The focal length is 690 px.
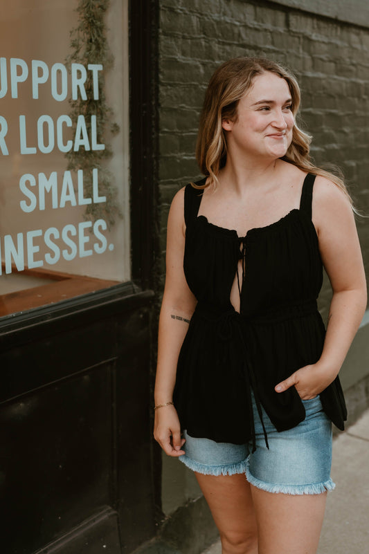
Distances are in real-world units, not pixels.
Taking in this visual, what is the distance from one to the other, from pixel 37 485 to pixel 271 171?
60.4 inches

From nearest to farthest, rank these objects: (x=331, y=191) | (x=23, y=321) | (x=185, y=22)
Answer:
1. (x=331, y=191)
2. (x=23, y=321)
3. (x=185, y=22)

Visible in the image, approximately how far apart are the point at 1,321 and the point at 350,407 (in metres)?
3.11

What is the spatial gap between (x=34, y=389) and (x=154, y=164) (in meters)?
1.11

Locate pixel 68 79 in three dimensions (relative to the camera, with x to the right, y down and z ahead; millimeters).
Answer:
(-471, -799, 2791)

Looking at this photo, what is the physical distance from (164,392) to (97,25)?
5.20 feet

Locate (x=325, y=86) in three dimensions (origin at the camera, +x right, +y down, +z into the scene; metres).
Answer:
(0.89, -1.21, 4.35)

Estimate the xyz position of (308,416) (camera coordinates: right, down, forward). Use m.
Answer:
(0.39, 0.43, 2.15)

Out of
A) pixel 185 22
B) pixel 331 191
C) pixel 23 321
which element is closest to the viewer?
pixel 331 191

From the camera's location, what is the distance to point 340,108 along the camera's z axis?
179 inches

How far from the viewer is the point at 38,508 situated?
274 cm

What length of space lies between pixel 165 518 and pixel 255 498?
128 centimetres

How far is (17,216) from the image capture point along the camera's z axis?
265cm

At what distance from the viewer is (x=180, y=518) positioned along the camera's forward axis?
3.41 meters

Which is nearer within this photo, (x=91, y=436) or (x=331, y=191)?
(x=331, y=191)

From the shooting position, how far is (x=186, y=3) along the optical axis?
10.1ft

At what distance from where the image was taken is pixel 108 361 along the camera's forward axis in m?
3.01

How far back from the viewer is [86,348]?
2.89m

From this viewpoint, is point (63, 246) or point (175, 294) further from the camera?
point (63, 246)

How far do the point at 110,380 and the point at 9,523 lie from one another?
73 cm

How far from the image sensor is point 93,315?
2883mm

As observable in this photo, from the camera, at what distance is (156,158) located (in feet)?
10.1

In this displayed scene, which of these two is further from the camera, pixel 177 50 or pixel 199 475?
pixel 177 50
